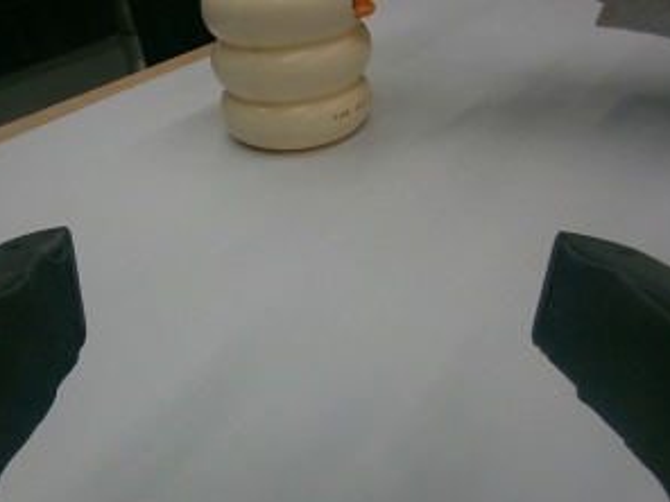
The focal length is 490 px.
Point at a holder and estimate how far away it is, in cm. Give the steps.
Position in the image: (293, 73)
Opposite edges: (216, 75), (365, 75)
Apparent size = 365 - 216 = 149 px
True size ≈ 9.3 cm
Depth = focal length × true size / apparent size = 490 × 9.3 / 149 = 30.6 cm
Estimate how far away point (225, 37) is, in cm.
28.7
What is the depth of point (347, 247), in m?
0.240
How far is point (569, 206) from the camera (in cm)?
24.6
